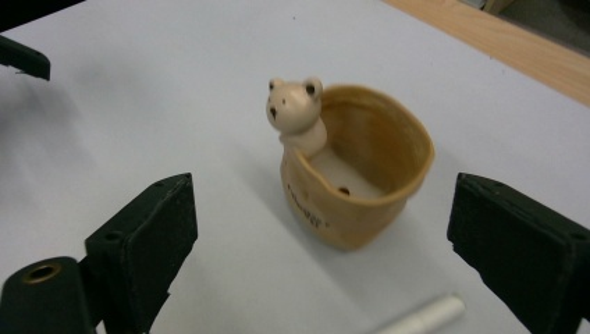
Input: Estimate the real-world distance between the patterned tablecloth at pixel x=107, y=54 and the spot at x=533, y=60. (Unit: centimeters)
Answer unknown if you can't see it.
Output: unknown
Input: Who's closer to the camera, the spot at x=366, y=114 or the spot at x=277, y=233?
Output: The spot at x=366, y=114.
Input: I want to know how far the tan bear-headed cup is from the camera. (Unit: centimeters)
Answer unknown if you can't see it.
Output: 22.9 centimeters.
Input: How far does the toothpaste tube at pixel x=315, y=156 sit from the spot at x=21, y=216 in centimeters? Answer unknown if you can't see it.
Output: unknown
